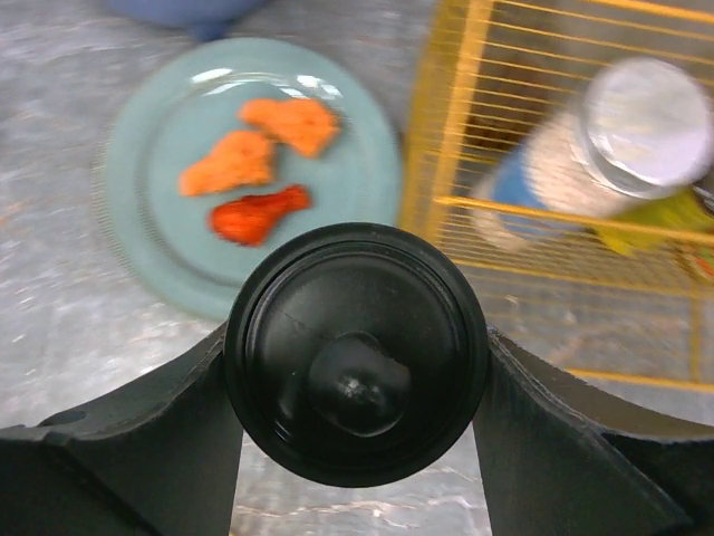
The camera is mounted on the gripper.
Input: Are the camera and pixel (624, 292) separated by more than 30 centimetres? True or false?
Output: True.
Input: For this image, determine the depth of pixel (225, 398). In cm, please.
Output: Approximately 11.1 centimetres.
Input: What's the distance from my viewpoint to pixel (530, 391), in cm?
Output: Approximately 8.6 centimetres.
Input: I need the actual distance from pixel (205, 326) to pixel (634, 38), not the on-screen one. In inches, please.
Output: Approximately 12.2 inches.
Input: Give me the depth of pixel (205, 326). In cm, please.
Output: Approximately 35.4 centimetres.
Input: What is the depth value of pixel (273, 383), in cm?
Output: Approximately 11.2 centimetres.
